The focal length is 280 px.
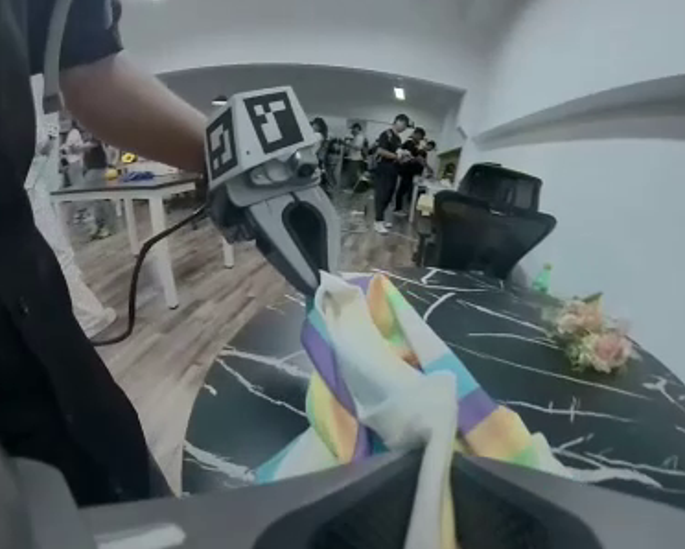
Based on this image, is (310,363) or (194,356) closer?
(310,363)

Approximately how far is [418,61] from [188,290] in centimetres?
375.3

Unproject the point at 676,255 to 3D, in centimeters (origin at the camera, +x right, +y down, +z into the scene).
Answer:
(98.6, -11.0, 45.2)

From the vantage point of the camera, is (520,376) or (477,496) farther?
(520,376)

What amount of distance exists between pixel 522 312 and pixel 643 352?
0.972ft

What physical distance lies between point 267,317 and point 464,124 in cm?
411.1

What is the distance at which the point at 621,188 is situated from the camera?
2.461ft

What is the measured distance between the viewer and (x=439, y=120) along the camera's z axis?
436.9cm

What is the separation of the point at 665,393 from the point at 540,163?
72.60 inches

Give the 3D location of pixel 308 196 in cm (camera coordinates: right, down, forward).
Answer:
(-3.7, -8.2, 30.4)

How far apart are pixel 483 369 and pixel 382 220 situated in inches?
158.55

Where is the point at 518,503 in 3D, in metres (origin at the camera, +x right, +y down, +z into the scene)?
(0.043, 0.062, 0.049)

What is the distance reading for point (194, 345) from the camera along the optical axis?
1509mm

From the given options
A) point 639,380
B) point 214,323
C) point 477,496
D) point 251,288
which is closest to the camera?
point 477,496

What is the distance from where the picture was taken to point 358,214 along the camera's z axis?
467.1 cm

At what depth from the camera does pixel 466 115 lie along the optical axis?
3.396 meters

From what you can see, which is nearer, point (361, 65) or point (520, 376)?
point (520, 376)

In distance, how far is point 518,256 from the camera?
1.107 m

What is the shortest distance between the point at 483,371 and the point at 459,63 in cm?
429.9

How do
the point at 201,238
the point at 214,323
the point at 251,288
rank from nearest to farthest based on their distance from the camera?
the point at 214,323, the point at 251,288, the point at 201,238

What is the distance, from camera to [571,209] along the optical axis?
1114mm

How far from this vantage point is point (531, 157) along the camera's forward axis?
5.646 feet

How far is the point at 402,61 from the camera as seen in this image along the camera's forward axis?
10.896ft
